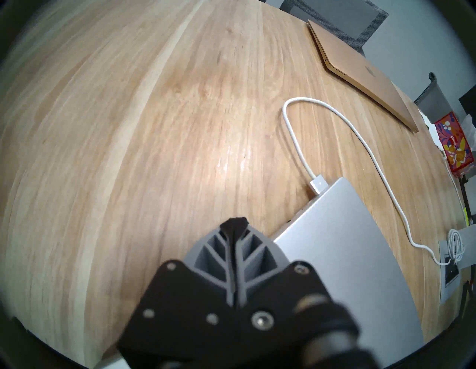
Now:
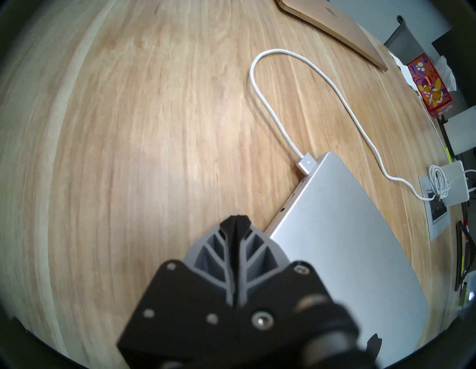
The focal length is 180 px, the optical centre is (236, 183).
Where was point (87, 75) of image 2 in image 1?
[152, 114]
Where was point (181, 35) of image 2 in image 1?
[240, 90]
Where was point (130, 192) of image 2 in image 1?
[182, 239]
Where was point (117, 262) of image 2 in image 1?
hidden
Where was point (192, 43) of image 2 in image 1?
[249, 99]
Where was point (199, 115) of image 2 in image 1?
[252, 171]
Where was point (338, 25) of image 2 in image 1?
[376, 86]
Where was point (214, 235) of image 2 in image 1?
on the gripper
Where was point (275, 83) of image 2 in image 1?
[319, 145]
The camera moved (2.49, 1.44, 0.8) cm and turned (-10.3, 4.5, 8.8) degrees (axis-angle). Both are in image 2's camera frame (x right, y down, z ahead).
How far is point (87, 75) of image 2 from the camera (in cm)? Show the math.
Same point in image 1: (152, 114)
Lens distortion: too large to triangulate
Depth ≈ 10.5 cm
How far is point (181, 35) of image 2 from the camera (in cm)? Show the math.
Same point in image 1: (240, 90)
Lens distortion: too large to triangulate
Depth ≈ 14.4 cm
